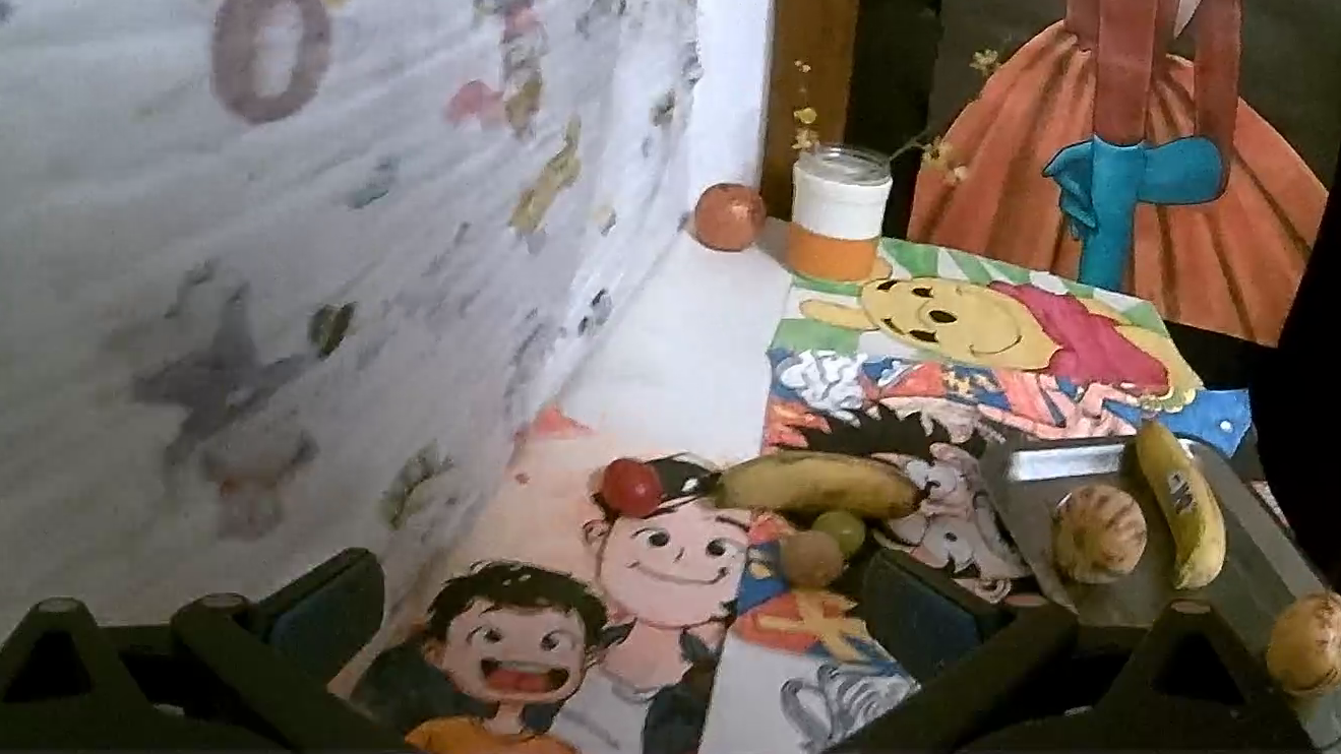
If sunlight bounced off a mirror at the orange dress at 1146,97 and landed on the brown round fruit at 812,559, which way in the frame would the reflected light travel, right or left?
Left

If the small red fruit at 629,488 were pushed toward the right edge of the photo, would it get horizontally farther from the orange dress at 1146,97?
No

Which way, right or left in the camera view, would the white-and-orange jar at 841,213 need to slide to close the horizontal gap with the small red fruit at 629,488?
Left

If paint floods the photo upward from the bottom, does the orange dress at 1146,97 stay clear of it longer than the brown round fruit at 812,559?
Yes

